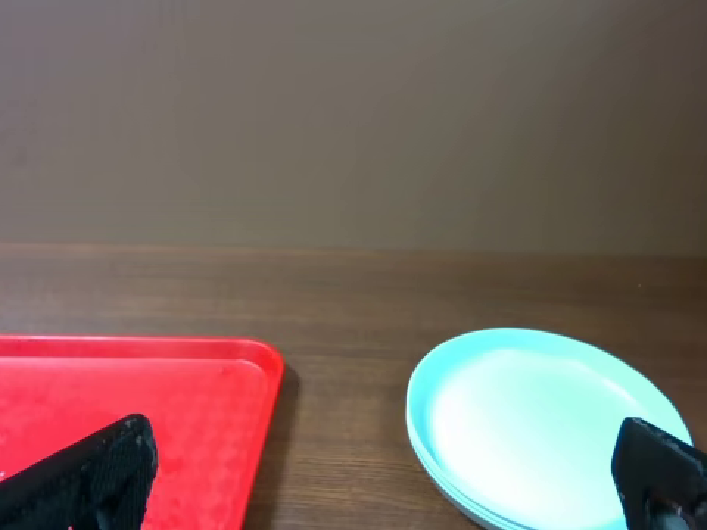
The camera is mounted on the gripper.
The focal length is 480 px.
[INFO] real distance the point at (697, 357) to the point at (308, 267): 0.411 m
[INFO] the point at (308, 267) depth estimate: 0.583 m
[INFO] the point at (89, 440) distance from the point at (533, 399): 0.335 m
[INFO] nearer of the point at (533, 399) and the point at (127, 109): the point at (533, 399)
